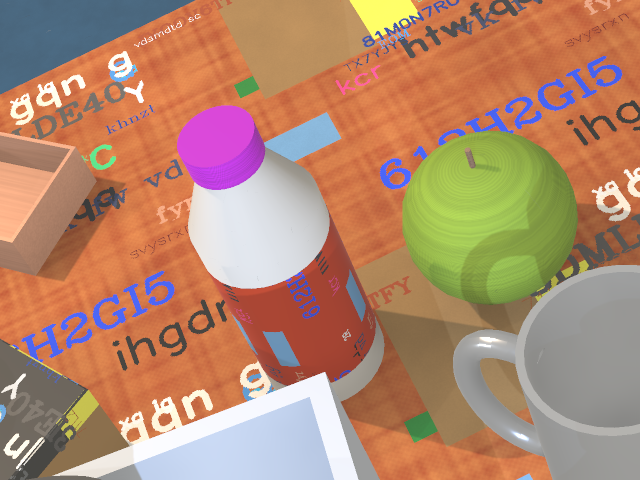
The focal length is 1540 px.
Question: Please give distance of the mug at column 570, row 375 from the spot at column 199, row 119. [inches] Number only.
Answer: 6.5

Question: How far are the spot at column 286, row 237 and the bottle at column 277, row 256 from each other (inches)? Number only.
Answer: 0.3

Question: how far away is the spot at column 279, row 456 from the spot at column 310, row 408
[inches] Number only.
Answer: 1.0

